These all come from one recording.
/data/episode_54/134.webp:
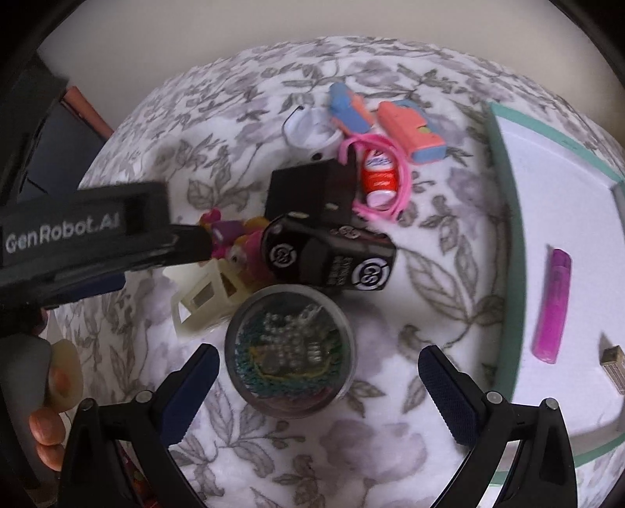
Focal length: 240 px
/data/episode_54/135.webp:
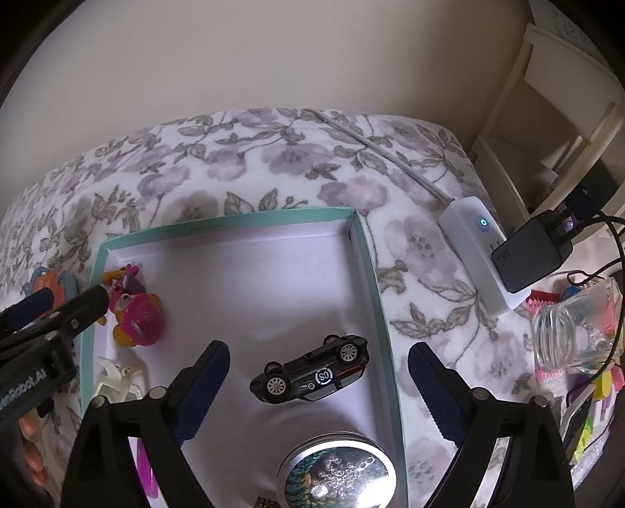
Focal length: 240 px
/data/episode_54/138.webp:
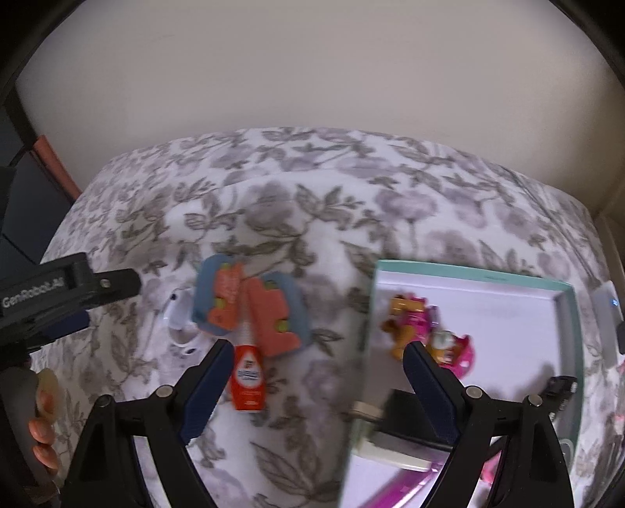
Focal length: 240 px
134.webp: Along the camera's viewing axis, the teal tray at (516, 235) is 109 mm out.
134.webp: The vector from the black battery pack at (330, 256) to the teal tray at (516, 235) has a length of 118 mm.
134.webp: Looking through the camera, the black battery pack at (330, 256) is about 108 mm away.
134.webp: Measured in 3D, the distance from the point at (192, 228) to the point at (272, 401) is 94 mm.
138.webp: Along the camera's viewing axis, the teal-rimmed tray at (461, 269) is 173 mm out.
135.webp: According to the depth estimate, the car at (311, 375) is 122 mm from the camera.
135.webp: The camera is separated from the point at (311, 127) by 266 mm.
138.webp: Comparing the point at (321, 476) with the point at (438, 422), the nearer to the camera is the point at (438, 422).
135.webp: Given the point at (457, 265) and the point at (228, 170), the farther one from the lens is the point at (228, 170).
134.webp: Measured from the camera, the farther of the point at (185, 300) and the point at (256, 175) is the point at (256, 175).
